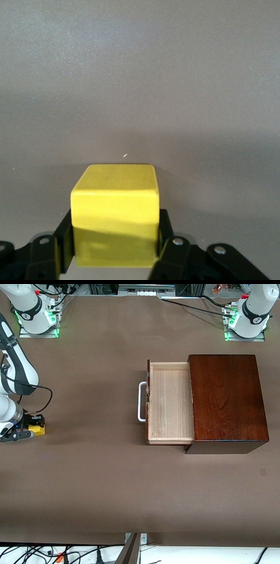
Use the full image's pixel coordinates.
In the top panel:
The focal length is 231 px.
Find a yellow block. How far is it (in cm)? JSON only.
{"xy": [115, 209], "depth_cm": 12.7}
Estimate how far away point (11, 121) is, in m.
0.174
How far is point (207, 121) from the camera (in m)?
0.163
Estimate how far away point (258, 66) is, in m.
0.154
